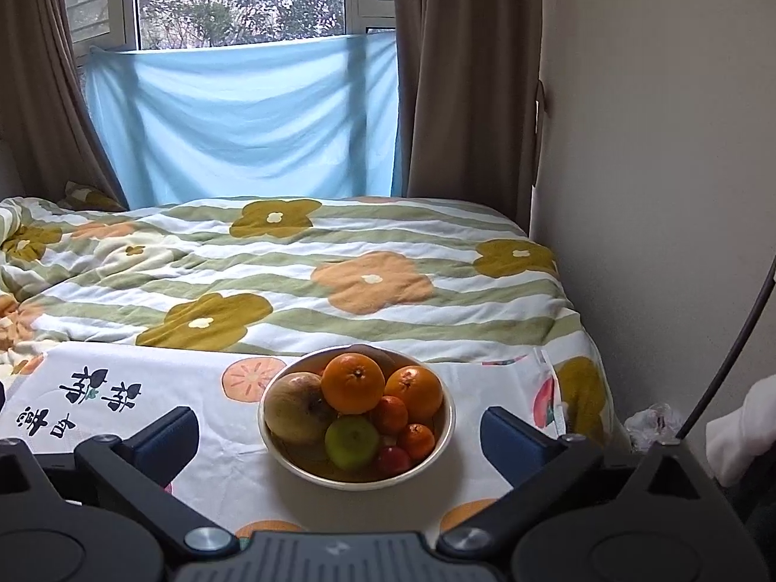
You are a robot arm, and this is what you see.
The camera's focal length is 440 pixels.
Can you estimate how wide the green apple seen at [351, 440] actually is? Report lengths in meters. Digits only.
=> 0.050
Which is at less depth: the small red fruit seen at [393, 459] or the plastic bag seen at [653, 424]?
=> small red fruit
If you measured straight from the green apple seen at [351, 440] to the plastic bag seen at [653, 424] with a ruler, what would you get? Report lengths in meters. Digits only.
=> 0.736
